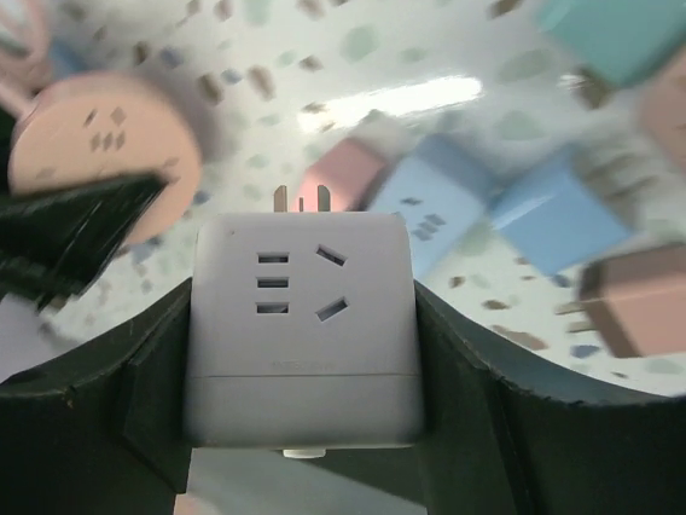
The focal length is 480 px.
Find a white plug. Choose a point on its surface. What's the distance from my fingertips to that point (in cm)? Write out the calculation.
Where the fingertips would meet: at (304, 289), depth ~ 14.9 cm
White plug: at (306, 360), depth ~ 11.1 cm
Ahead = object depth - fingertip depth = 11.1 - 14.9 = -3.8 cm
Right of the fingertips ~ 0.1 cm
Down from the fingertips ~ 1.2 cm
Straight-line distance = sqrt(ahead**2 + right**2 + down**2) = sqrt((-3.8)**2 + 0.1**2 + 1.2**2) = 4.0 cm
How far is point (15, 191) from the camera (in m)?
0.250
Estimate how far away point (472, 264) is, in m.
0.264
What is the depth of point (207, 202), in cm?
35.9
